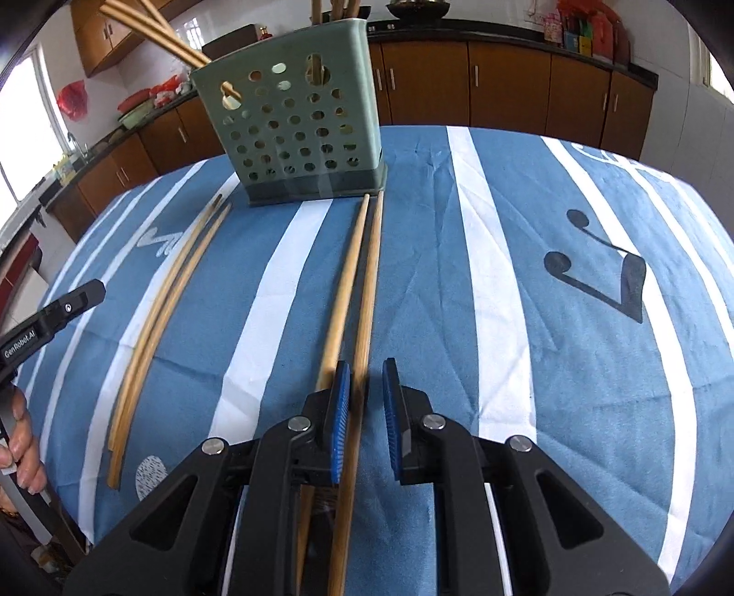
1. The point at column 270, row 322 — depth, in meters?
The depth of the point at column 270, row 322 is 0.159 meters.
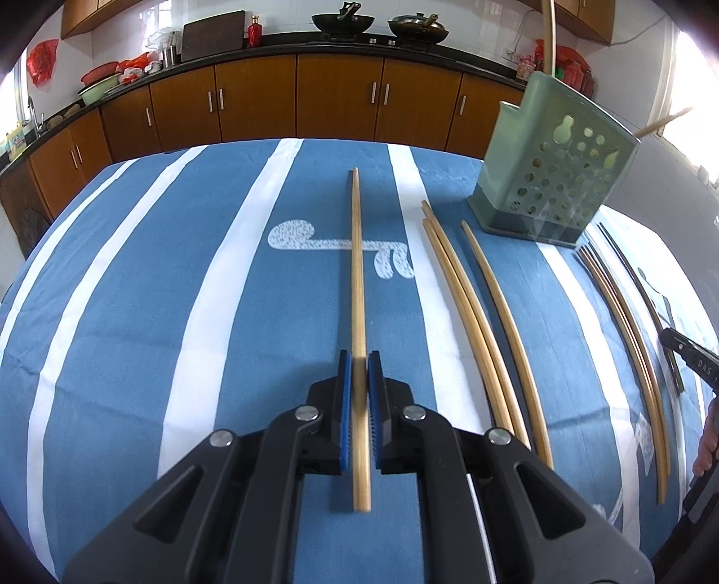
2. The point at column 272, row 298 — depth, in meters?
The depth of the point at column 272, row 298 is 0.151 meters.
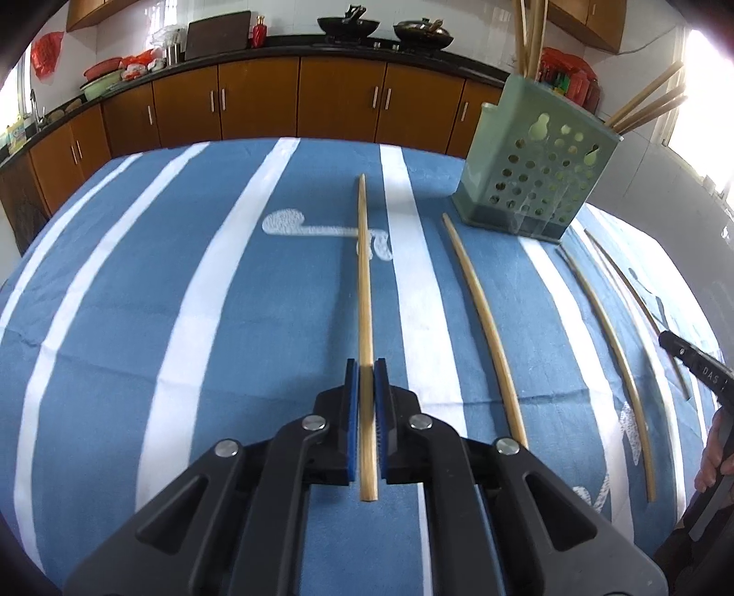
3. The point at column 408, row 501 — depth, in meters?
The depth of the point at column 408, row 501 is 0.099 meters.
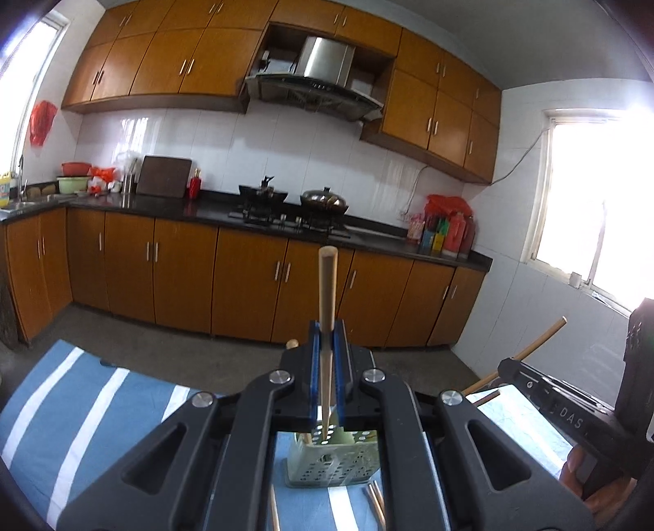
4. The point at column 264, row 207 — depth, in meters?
The depth of the point at column 264, row 207 is 1.473 meters.
